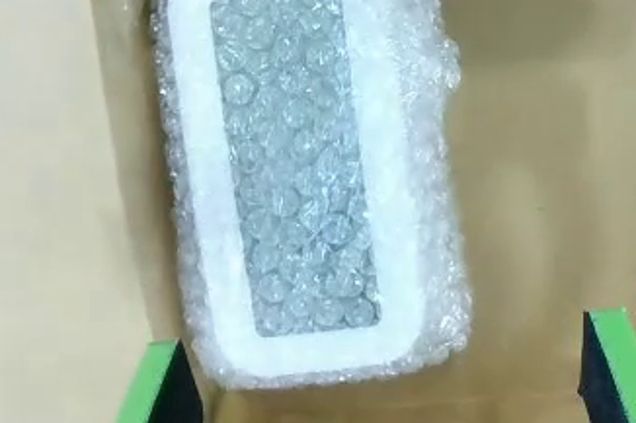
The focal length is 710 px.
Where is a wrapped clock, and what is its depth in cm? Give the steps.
Position in the image: (309, 154)
Opposite edges: (173, 172), (443, 145)
Apparent size = √((443 - 173)² + (172 - 145)²) = 271 px
Physical size ≈ 8.5 cm
Distance from the camera = focal length · physical size / apparent size = 710 · 8.5 / 271 = 22.3 cm
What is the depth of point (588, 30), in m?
0.259
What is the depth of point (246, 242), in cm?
21.7
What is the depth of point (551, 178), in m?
0.274
